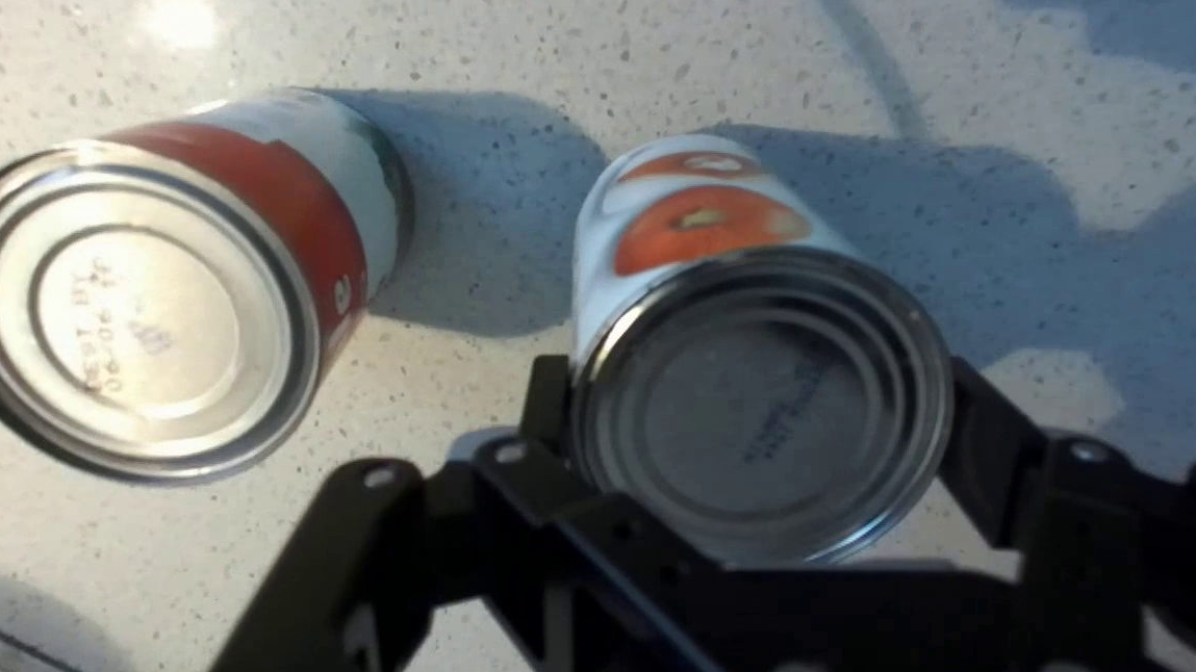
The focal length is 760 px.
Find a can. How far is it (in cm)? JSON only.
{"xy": [166, 258], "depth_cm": 15.2}
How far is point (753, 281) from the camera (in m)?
0.134
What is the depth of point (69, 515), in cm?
29.8
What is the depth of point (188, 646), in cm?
32.4
